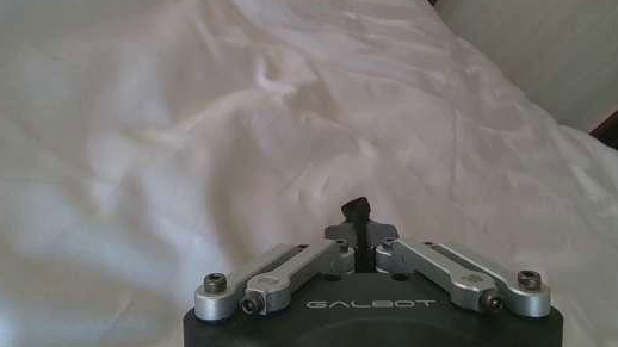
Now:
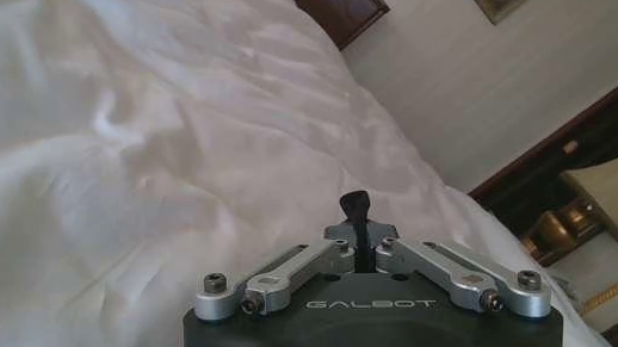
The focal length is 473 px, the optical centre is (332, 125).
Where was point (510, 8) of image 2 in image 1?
out of view
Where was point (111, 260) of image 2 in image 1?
[296, 170]
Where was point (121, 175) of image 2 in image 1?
[288, 114]
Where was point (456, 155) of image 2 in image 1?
[569, 96]
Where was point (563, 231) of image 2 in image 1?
out of view
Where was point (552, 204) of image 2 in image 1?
out of view
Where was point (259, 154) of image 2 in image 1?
[380, 99]
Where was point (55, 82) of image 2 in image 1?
[226, 54]
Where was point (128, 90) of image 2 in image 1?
[271, 56]
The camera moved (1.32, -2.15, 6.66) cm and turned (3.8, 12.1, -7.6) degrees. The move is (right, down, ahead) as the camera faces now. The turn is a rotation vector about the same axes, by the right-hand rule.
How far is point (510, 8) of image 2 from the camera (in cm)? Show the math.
Match in image 1: out of view, so can't triangulate
Estimated depth ~ 322.5 cm
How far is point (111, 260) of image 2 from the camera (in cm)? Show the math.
Match in image 1: (296, 170)
Lens distortion: small
Without the rotation = (296, 170) rotated by (-3.8, -12.1, 7.6) degrees = (184, 192)
Parallax in x = 184 - 111 = 73 px
Pixels from centre = 184 - 332 = -148 px
Depth = (focal length * move right - pixels from centre * move ahead) / parallax = (473 * 1.32 - (-148) * 6.66) / 73 = (624.36 - (-985.68)) / 73 = 1610.04 / 73 = 22.1 cm
